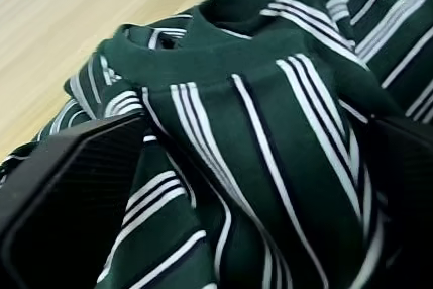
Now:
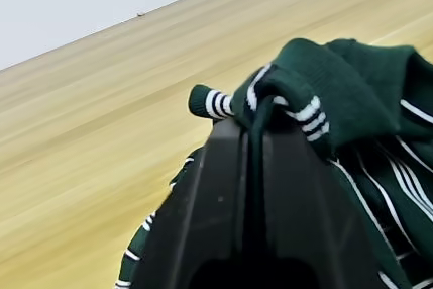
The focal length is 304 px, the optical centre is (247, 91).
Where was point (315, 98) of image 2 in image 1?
moved
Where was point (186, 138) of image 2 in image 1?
[13, 108]
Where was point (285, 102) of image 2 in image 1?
moved
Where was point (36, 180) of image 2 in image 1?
out of view
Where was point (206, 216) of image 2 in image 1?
on the gripper
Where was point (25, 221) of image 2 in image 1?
out of view
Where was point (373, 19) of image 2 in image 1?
out of view
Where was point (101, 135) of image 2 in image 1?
out of view
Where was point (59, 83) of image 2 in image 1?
out of view
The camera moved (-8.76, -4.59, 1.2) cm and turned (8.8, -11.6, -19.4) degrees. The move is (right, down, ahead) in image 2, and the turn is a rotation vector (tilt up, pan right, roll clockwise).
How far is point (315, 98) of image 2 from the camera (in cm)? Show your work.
Match in image 1: it moved, so can't triangulate
Depth: about 8.3 cm
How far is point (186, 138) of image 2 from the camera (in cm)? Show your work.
Match in image 1: (13, 108)
Lens distortion: small
Without the rotation = (13, 108) rotated by (-8.8, 11.6, 19.4) degrees = (97, 89)
Disparity in x = 97 - 186 = -89 px
Pixels from centre = 97 - 247 = -150 px
Depth = (focal length * move right - pixels from centre * move ahead) / disparity = (304 * (-8.76) - (-150) * 1.2) / (-89) = (-2663.04 - (-180)) / (-89) = -2483.04 / (-89) = 27.9 cm
